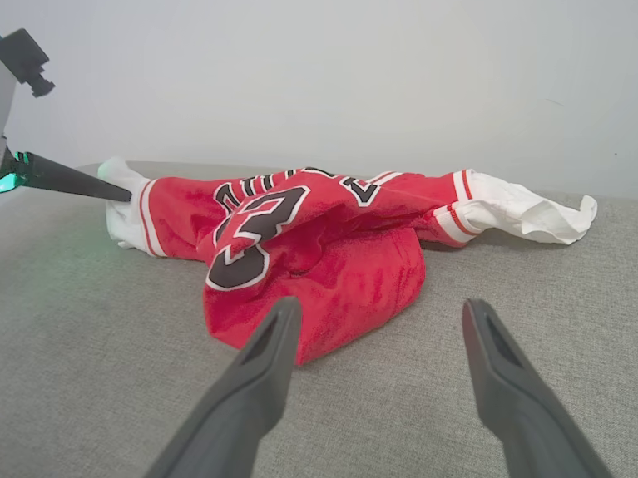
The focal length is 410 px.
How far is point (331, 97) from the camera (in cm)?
59.0
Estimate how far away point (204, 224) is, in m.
0.331
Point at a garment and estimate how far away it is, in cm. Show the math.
Position in the image: (305, 233)
Endpoints: (342, 345), (347, 176)
Apparent size = √((347 - 342)² + (345 - 176)²) = 169 px
True size ≈ 10.2 cm
Depth = focal length · true size / apparent size = 410 · 10.2 / 169 = 24.7 cm
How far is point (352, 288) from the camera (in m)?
0.247
